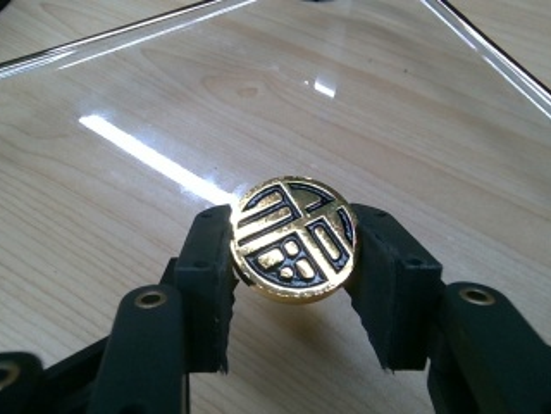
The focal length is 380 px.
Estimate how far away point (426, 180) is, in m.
0.153
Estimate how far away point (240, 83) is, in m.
0.180
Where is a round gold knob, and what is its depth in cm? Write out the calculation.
Position in the image: (291, 218)
Edge pixels: (293, 176), (293, 302)
Span in pixels = 302 - 176 = 126 px
Real span ≈ 3.1 cm
Distance from the camera = focal length × real span / span in pixels = 380 × 3.1 / 126 = 9.3 cm
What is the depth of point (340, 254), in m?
0.086
